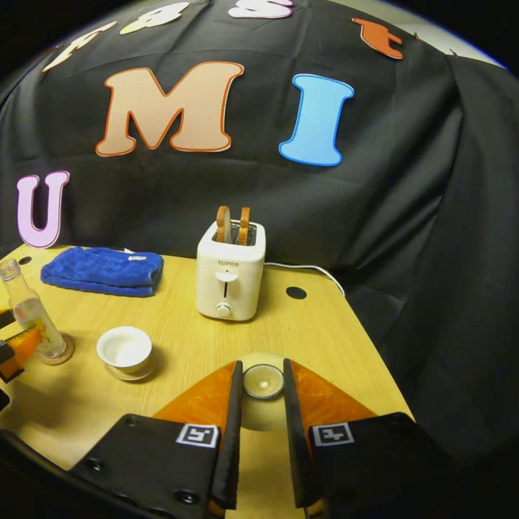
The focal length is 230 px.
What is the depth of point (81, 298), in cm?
40.5
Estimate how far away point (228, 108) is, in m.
0.437
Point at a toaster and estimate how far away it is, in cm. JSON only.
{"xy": [231, 262], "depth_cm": 38.1}
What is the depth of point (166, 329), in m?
0.394
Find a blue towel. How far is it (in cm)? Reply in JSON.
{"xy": [106, 271], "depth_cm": 47.4}
